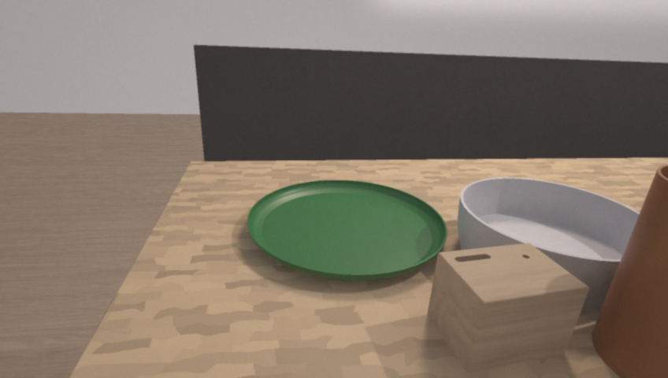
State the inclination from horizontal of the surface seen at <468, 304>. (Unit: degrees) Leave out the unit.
90
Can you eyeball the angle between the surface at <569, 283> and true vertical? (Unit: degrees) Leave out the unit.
90
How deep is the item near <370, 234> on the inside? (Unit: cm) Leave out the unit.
1.1
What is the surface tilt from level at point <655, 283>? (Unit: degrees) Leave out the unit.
90
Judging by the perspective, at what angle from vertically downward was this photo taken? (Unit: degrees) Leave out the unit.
67
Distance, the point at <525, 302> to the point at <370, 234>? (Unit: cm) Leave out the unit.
16.4
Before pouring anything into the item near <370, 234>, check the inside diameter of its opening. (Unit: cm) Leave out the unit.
18.2
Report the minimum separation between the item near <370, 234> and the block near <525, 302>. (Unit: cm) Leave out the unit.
3.4
